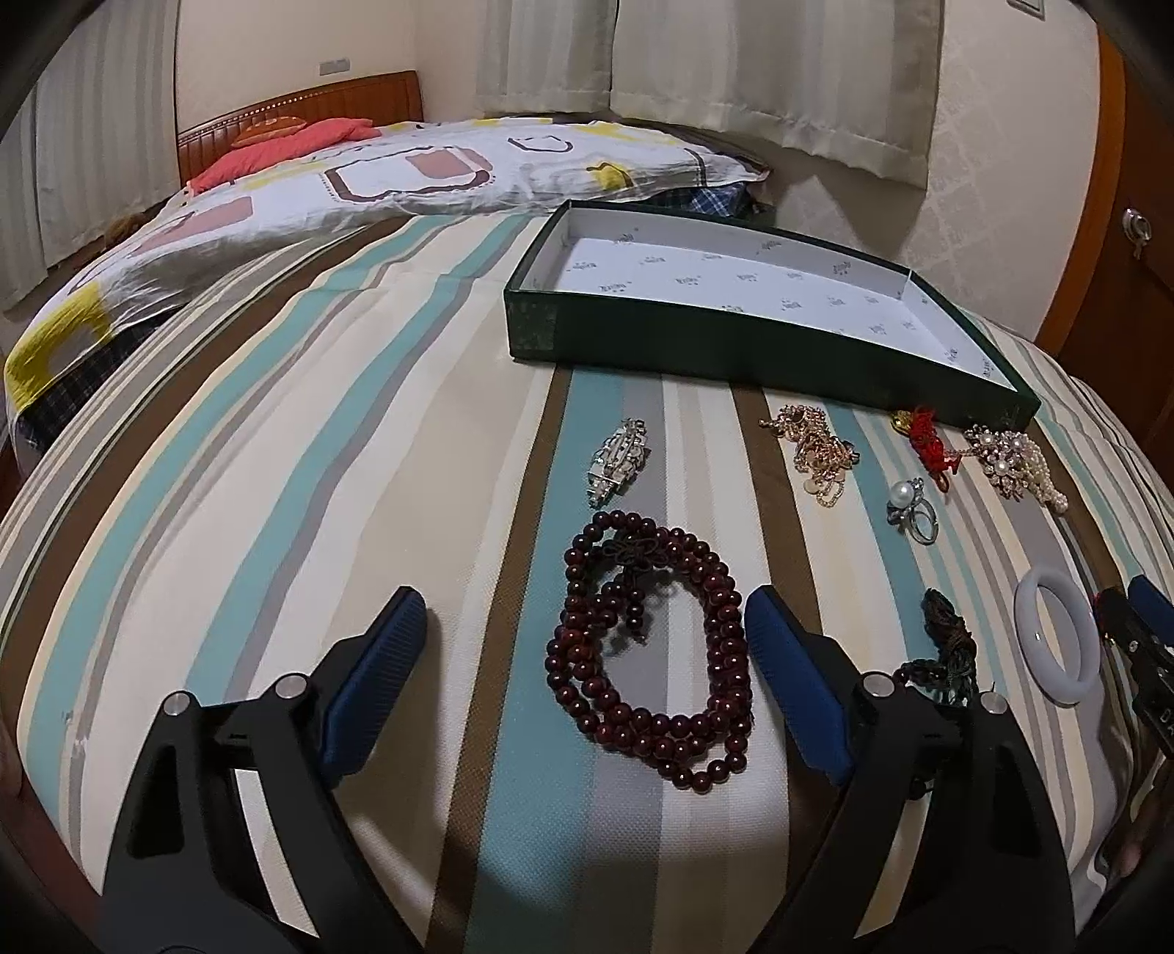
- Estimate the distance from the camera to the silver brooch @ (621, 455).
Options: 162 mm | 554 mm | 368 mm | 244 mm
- 162 mm
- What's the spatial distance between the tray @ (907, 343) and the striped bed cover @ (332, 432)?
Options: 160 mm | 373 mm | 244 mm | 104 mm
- 373 mm
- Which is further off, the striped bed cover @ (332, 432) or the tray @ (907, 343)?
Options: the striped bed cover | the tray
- the tray
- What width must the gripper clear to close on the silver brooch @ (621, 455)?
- 17 mm
